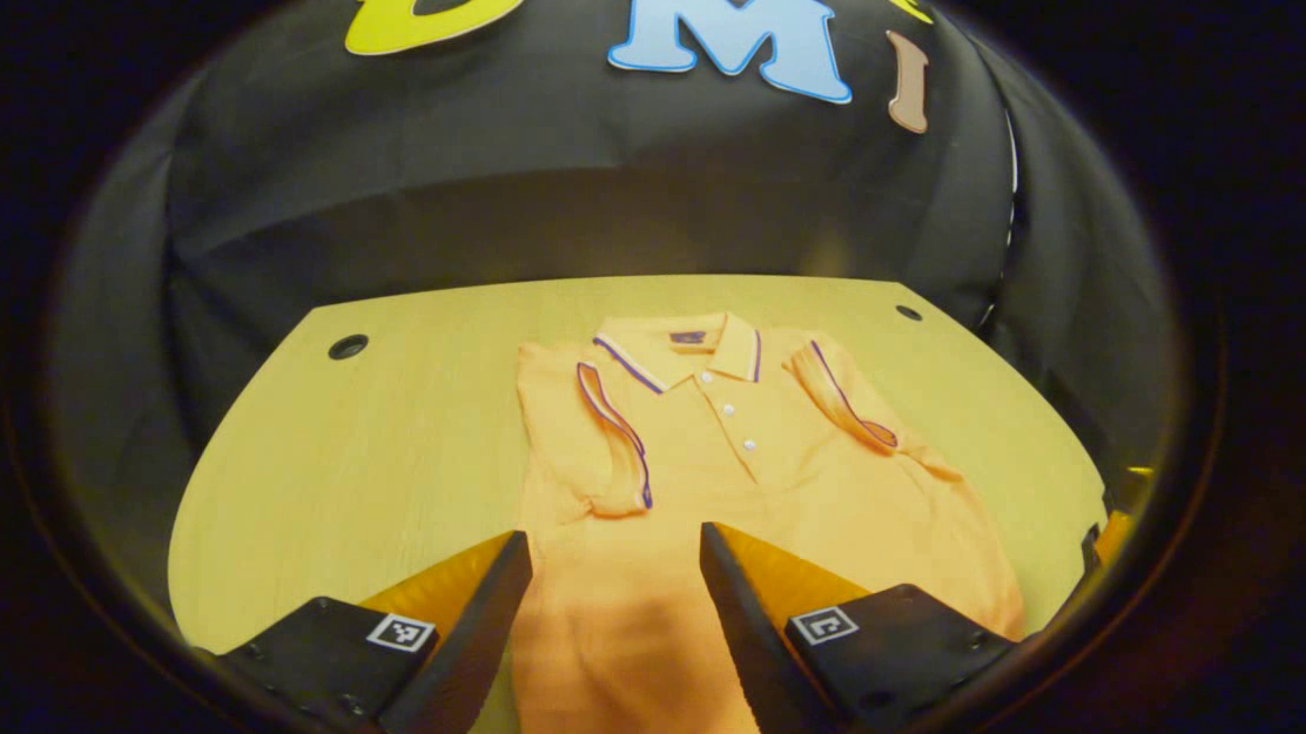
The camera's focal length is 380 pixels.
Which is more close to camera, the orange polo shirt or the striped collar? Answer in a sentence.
I'd say the orange polo shirt.

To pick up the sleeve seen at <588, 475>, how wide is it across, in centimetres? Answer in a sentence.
It's about 8.4 centimetres across.

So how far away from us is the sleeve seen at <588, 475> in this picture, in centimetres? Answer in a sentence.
It's 25.2 centimetres away.

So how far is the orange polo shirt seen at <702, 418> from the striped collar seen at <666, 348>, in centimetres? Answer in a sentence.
I'd say 10.5 centimetres.

